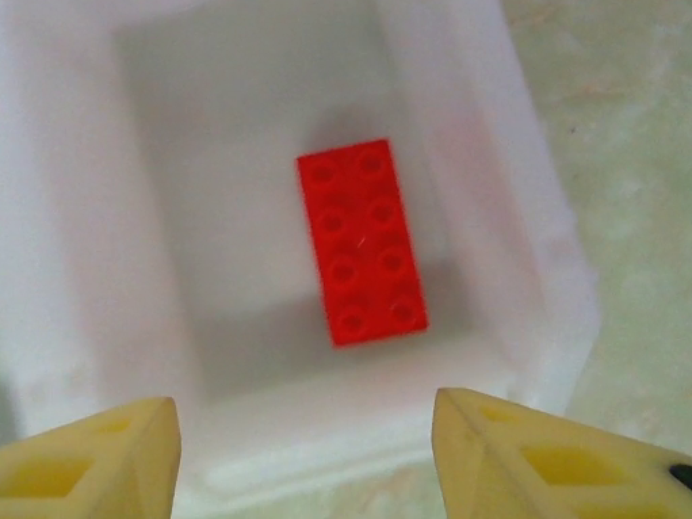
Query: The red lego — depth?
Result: 16.9 centimetres
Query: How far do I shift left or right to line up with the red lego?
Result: right by 1.9 centimetres
